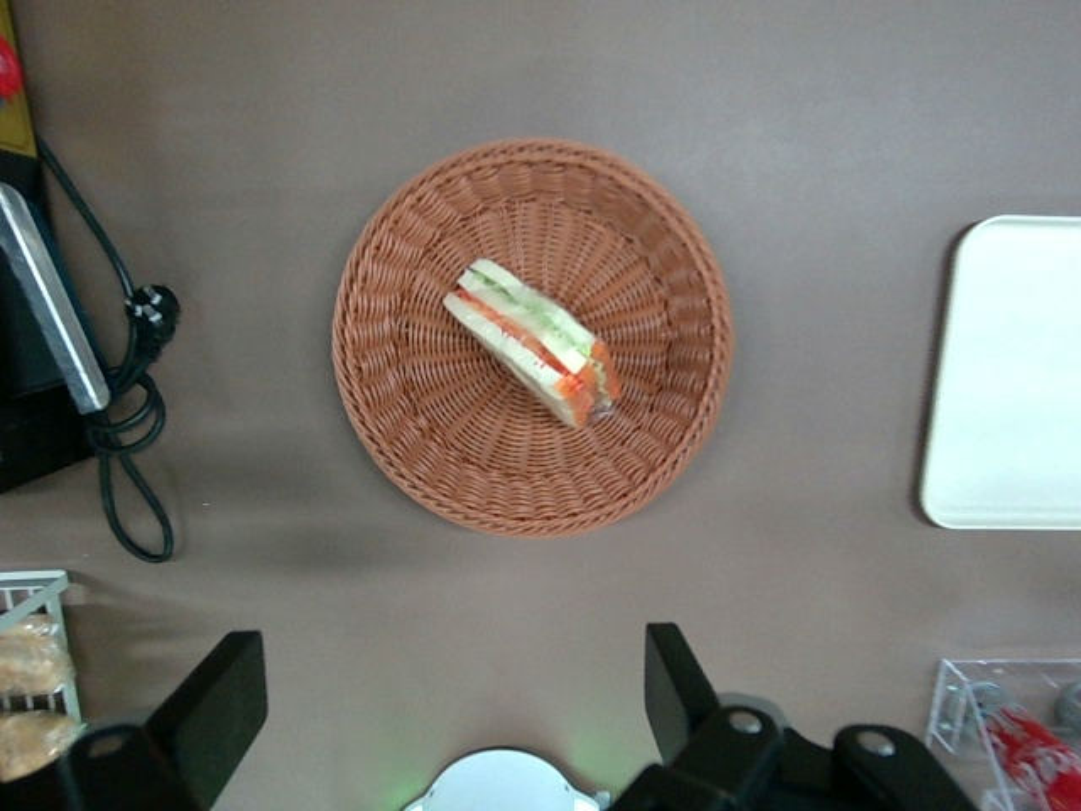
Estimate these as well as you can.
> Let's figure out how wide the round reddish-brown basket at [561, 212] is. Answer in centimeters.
29
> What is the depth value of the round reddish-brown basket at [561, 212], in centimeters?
50
